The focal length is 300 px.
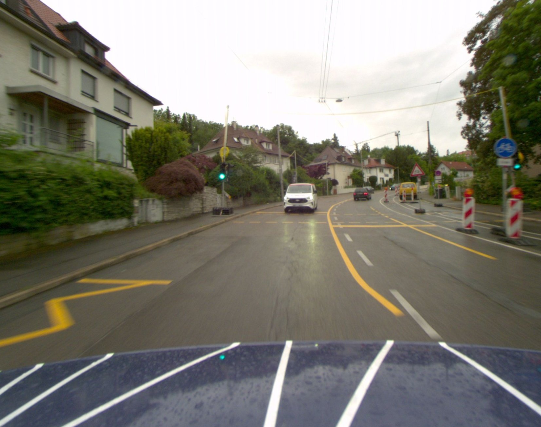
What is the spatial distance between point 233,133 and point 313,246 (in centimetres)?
4265

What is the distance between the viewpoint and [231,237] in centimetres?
1067

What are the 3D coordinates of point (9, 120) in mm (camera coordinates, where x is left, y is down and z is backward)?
(10374, -3745, -12408)

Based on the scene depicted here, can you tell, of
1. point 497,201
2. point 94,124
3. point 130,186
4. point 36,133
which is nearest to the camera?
point 130,186

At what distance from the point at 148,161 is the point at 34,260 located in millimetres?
8708

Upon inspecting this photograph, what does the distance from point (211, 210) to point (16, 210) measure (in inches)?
503

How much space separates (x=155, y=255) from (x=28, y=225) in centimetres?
282

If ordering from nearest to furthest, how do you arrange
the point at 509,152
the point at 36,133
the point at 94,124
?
1. the point at 509,152
2. the point at 36,133
3. the point at 94,124

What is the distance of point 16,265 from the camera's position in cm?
680

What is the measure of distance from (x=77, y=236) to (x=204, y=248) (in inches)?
145

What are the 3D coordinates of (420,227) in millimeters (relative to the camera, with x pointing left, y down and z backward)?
(-6156, 577, -11924)

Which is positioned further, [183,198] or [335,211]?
[335,211]

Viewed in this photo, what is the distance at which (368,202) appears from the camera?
97.5 ft

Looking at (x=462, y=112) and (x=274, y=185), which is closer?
(x=462, y=112)

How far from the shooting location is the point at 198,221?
48.7 feet

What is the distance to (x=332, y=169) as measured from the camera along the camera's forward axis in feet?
221

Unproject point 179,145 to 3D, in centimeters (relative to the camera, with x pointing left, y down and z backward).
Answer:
(808, -616, -2707)

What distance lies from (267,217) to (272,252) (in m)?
8.81

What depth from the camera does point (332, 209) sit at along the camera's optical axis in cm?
2293

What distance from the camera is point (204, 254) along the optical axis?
823 cm

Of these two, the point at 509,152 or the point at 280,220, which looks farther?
the point at 280,220

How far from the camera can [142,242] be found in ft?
29.9

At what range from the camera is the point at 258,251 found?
8.23 metres
